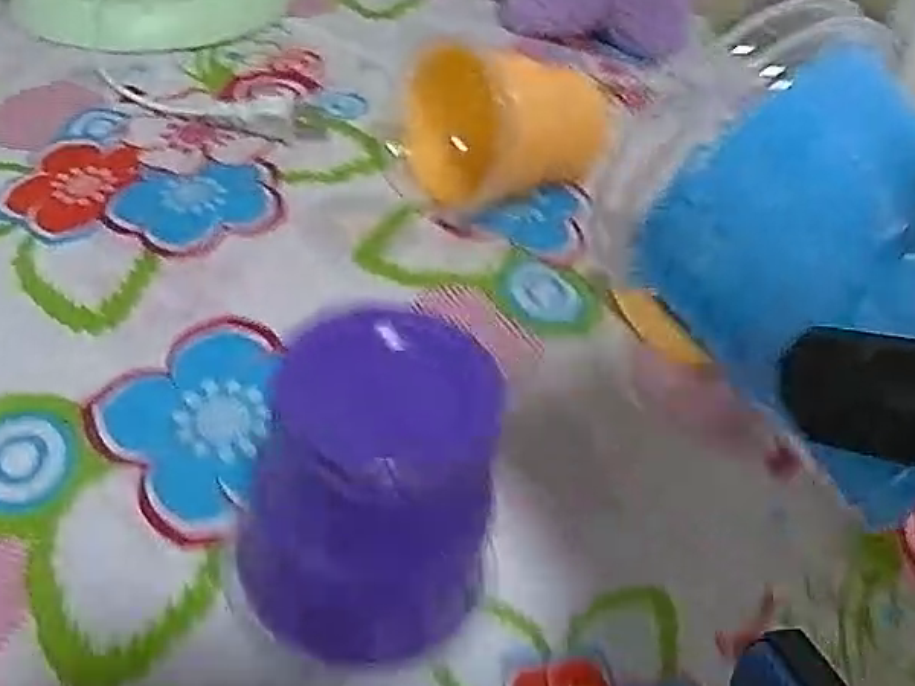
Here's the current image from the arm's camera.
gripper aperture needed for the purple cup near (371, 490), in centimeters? 5.6
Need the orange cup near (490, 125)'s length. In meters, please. 0.090
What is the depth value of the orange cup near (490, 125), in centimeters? 37.2
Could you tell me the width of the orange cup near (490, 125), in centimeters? 6.0
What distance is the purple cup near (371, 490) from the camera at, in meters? 0.195
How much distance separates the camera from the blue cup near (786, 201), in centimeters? 14.0
